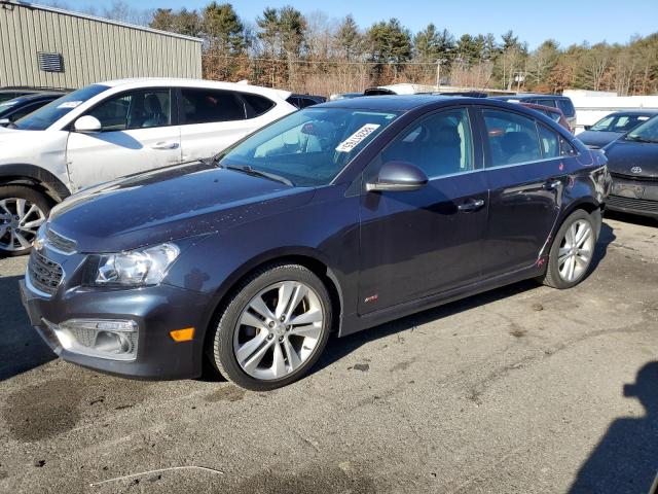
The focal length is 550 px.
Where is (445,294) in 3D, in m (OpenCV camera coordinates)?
(0.82, 0.33, 3.87)

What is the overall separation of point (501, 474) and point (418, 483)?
0.39m

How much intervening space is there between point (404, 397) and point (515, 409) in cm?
61

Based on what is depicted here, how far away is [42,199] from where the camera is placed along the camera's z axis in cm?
554

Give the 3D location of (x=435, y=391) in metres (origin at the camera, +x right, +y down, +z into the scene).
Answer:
(0.61, 0.83, 3.18)

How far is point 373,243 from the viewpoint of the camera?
11.0 feet

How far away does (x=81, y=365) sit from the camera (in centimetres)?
281

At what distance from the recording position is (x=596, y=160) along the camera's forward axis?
16.4ft

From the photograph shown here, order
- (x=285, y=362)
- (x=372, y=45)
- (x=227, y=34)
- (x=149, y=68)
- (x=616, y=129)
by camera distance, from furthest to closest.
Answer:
(x=372, y=45) → (x=227, y=34) → (x=149, y=68) → (x=616, y=129) → (x=285, y=362)

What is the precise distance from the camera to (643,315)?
14.6ft

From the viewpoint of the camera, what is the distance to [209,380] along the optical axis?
10.6 ft

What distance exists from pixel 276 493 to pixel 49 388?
1.56 metres

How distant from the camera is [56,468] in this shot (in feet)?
8.00

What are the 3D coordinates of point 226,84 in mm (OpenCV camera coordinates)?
(-1300, -2057, 7008)

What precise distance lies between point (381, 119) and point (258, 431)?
2.15m

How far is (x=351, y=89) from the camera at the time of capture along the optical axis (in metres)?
41.6

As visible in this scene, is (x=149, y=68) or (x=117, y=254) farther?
(x=149, y=68)

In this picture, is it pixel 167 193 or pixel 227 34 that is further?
pixel 227 34

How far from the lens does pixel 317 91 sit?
41.0 m

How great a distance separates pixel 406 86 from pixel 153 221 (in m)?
23.3

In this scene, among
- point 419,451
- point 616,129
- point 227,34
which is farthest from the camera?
point 227,34

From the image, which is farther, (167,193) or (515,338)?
(515,338)

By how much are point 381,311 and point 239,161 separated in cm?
151
